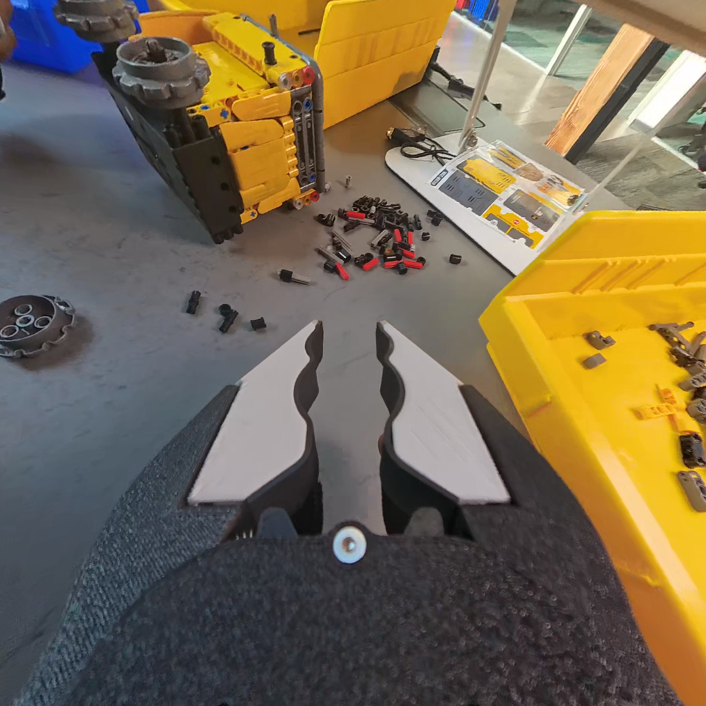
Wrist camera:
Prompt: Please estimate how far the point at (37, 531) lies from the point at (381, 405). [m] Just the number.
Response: 0.168

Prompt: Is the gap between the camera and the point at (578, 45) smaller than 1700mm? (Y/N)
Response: N

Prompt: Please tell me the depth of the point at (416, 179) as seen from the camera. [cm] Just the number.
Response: 30.6

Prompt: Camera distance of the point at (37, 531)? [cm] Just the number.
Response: 12.6

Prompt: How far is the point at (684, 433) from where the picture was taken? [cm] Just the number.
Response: 20.2

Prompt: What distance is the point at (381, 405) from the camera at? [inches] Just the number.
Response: 7.2

